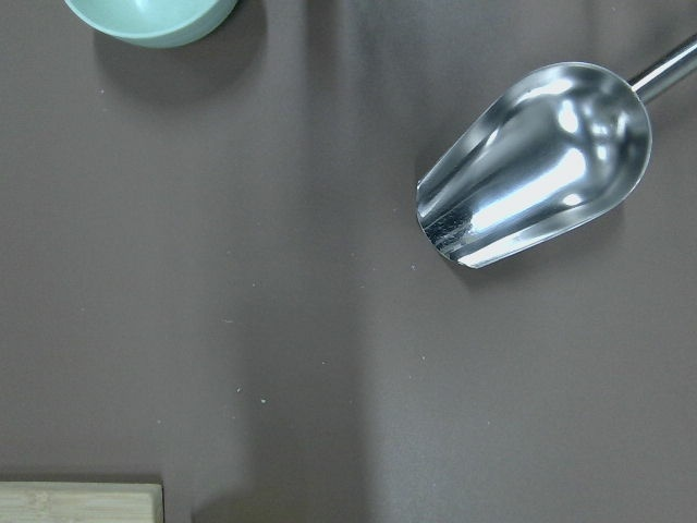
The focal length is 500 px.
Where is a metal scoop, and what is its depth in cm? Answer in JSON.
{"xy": [535, 163], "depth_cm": 32.4}
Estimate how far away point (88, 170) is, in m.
0.38
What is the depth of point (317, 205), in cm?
36.5
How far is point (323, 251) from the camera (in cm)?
36.3
